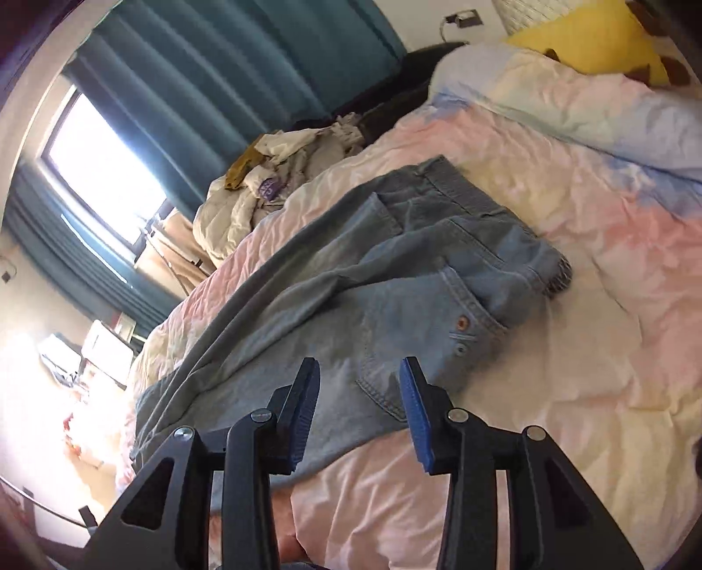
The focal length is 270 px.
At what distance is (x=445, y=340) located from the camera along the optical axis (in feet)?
0.746

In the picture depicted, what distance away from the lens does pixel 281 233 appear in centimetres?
57.7

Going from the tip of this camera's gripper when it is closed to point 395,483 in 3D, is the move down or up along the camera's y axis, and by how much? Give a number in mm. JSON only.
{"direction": "down", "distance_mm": 127}

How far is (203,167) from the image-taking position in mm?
1266

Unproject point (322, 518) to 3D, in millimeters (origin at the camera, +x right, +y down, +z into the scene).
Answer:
(-35, 222, 197)

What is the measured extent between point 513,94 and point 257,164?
3.423ft

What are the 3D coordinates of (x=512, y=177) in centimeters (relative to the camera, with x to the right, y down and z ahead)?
(23.4, -17.7, 32.8)

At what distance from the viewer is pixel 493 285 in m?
0.206

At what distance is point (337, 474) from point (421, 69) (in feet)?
5.693

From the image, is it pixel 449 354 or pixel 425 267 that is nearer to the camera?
pixel 449 354

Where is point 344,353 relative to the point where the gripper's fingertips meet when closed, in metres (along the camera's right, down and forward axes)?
(-0.017, 0.034, 0.191)

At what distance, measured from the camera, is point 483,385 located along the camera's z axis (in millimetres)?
219

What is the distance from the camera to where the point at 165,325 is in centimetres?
71.9

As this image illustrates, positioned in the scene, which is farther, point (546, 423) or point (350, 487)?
point (350, 487)

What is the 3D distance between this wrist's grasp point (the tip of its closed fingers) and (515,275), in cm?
15.3

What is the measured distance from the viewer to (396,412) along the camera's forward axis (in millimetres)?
240

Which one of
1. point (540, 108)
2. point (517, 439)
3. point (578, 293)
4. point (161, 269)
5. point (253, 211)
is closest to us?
point (517, 439)

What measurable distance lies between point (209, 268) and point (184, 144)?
77.8 cm

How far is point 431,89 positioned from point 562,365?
2.896 feet

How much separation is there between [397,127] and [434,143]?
0.223 m

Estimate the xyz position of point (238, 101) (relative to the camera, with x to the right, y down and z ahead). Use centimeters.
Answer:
(-65.9, -107.6, 109.8)

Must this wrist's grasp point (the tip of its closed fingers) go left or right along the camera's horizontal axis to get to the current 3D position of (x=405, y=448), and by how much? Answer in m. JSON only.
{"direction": "right", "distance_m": 0.043}

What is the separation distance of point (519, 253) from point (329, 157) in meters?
1.007

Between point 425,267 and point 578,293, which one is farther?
point 425,267

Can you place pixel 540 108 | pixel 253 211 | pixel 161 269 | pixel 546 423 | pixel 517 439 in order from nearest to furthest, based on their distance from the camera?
pixel 517 439, pixel 546 423, pixel 540 108, pixel 253 211, pixel 161 269

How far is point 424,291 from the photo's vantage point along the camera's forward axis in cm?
26.3

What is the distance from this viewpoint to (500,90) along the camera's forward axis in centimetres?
38.0
